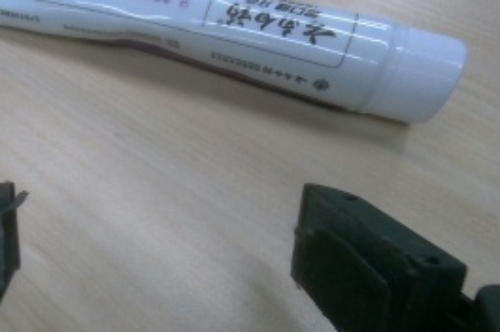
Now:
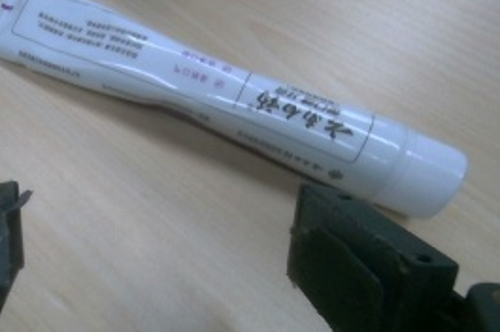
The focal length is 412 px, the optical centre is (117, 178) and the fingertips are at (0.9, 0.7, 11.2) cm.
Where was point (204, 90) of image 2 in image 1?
[169, 12]
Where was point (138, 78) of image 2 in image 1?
[99, 11]
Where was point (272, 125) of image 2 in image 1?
[246, 40]
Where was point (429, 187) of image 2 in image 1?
[424, 86]
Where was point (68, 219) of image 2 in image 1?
[40, 168]
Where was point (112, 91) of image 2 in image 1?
[74, 31]
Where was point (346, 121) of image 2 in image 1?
[326, 23]
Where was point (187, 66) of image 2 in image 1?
out of view
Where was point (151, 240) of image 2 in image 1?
[130, 179]
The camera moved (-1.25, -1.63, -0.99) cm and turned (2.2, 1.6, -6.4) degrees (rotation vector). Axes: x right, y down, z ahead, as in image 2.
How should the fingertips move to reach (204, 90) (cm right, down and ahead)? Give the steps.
Same point in image 1: (169, 12)
Lens distortion: small
Without the rotation = (169, 12) rotated by (-2.2, -1.6, 6.4) degrees = (174, 37)
Disparity in y = 37 − 90 = -53 px
Pixels from centre = 37 − 178 = -141 px
Depth = (focal length × move down − pixels from centre × move ahead) / disparity = (412 × (-1.63) − (-141) × (-0.99)) / (-53) = (-671.56 − 139.59) / (-53) = -811.15 / (-53) = 15.3 cm
Right of the camera = (x − centre x) × depth / focal length = (204 − 117) × 15.3 / 412 = 3.2 cm
Down from the camera = (y − centre y) × depth / focal length = (90 − 178) × 15.3 / 412 = -3.3 cm
Offset = (right, down, depth) − fingertips = (3.2, -3.3, 15.3) − (0.9, 0.7, 11.2) = (2.3, -4.0, 4.1) cm
Would the fingertips close on that exact spot? no
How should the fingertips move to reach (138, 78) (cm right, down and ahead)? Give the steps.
Same point in image 1: (99, 11)
Lens distortion: small
Without the rotation = (99, 11) rotated by (-2.2, -1.6, 6.4) degrees = (105, 27)
Disparity in y = 27 − 78 = -51 px
Pixels from centre = 27 − 178 = -151 px
Depth = (focal length × move down − pixels from centre × move ahead) / disparity = (412 × (-1.63) − (-151) × (-0.99)) / (-51) = (-671.56 − 149.49) / (-51) = -821.05 / (-51) = 16.1 cm
Right of the camera = (x − centre x) × depth / focal length = (138 − 117) × 16.1 / 412 = 0.8 cm
Down from the camera = (y − centre y) × depth / focal length = (78 − 178) × 16.1 / 412 = -3.9 cm
Offset = (right, down, depth) − fingertips = (0.8, -3.9, 16.1) − (0.9, 0.7, 11.2) = (-0.1, -4.6, 4.9) cm
Would the fingertips close on that exact spot? no
